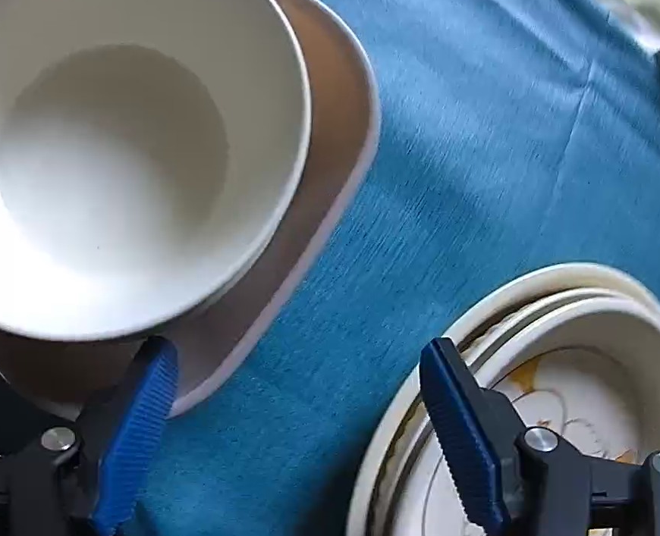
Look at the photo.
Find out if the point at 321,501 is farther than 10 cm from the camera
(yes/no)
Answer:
yes
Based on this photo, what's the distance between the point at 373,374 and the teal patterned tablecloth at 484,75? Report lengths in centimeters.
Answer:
about 15.7 cm
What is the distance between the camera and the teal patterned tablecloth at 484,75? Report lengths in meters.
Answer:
about 0.216 m
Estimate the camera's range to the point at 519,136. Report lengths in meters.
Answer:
about 0.218 m
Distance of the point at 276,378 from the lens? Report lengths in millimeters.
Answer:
about 182 mm
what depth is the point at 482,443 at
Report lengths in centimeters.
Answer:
about 7.6 cm
